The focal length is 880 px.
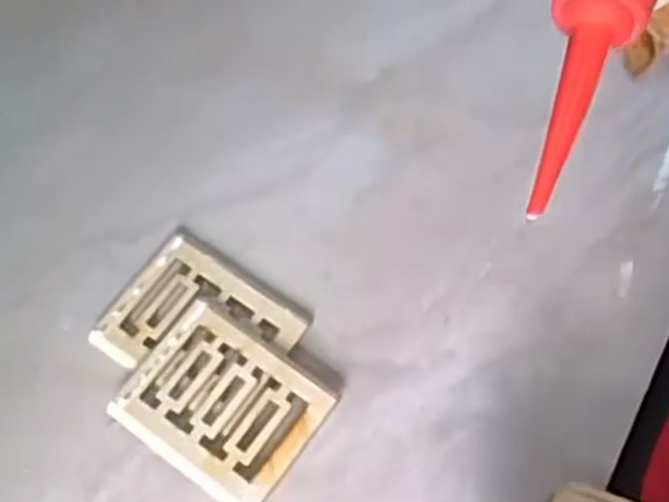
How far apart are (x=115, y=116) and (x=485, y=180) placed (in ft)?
0.645

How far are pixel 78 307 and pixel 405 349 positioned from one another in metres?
0.157

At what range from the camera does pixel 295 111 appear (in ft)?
1.506

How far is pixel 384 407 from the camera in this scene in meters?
0.397

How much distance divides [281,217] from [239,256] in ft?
0.091

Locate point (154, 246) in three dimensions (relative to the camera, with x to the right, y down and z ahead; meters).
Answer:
(-0.088, -0.002, 0.433)

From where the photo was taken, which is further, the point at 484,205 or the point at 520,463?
the point at 484,205

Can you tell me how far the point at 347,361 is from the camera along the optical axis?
0.407 m

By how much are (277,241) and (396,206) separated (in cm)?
6.1

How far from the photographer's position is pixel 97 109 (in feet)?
1.535

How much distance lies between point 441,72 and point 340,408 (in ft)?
0.623

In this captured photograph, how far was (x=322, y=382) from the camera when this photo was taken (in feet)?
1.314

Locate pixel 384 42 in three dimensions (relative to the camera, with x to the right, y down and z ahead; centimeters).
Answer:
(2.8, -11.4, 47.8)

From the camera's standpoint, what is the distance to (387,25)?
19.00 inches

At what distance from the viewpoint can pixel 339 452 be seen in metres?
0.389

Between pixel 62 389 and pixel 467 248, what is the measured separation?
0.201 meters

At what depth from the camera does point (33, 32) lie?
0.485 m

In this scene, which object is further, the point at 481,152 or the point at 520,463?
the point at 481,152

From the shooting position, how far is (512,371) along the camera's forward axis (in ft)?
1.318

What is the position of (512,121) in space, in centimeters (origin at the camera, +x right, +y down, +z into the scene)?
(9.3, -6.8, 45.7)
